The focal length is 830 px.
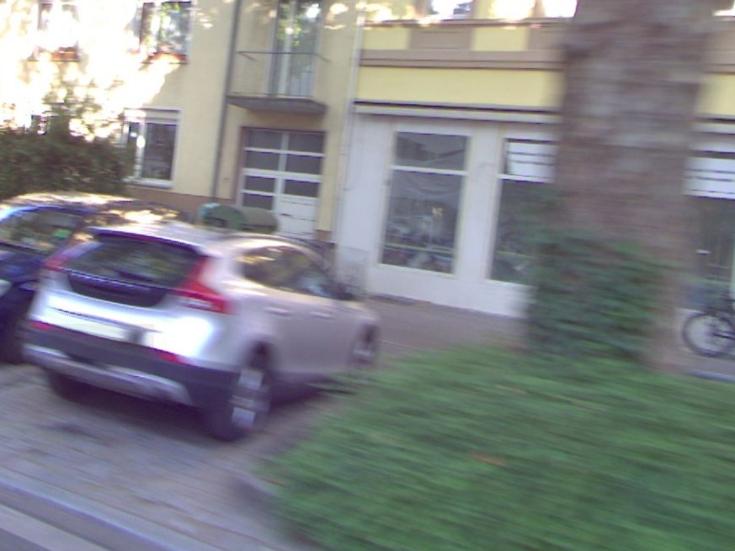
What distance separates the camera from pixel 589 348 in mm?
5562

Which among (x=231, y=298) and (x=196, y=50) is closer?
(x=231, y=298)

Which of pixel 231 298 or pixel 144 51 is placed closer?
pixel 231 298

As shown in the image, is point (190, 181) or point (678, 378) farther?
point (190, 181)

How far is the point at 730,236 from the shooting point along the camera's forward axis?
51.0ft

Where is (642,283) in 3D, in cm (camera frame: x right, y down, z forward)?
(164, 4, 545)

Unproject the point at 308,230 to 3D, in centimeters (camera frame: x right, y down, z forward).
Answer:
(-135, -96, 1867)

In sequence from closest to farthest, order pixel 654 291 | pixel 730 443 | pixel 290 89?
pixel 730 443 → pixel 654 291 → pixel 290 89

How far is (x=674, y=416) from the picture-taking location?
4.37 metres

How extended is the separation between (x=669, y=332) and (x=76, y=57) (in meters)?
18.8

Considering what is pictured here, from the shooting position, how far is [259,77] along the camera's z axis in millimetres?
18714

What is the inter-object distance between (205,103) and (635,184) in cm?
1532

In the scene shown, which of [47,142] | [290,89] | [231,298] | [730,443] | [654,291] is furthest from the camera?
[290,89]

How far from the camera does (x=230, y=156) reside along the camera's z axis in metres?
19.0

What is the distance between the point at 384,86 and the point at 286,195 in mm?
3243

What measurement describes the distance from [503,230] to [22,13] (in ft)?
46.7

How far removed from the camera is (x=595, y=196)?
5491 mm

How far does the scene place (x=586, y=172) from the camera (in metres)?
5.52

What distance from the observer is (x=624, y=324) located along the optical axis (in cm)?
551

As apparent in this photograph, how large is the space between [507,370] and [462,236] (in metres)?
11.8

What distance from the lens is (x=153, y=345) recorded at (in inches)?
215

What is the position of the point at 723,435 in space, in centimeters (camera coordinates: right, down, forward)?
(182, 79, 480)

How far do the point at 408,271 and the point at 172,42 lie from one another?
324 inches
